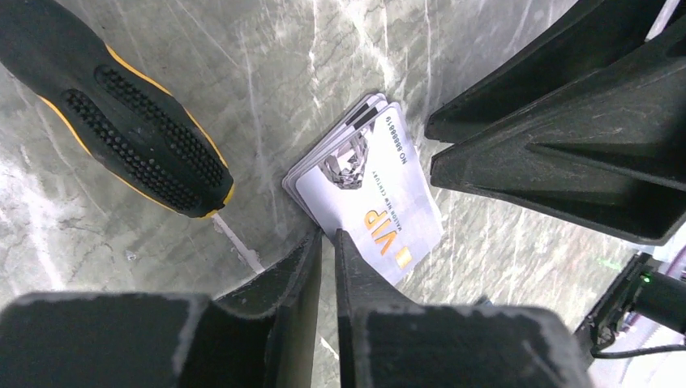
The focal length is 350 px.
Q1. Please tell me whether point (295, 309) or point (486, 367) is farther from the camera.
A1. point (295, 309)

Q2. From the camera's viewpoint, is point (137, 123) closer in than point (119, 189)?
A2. yes

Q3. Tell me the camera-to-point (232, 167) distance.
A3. about 12.4cm

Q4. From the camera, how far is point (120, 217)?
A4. about 10.9cm

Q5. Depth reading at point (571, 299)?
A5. about 37.6cm

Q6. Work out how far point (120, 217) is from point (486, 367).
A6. about 11.4cm

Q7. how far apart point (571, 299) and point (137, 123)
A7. about 43.7cm

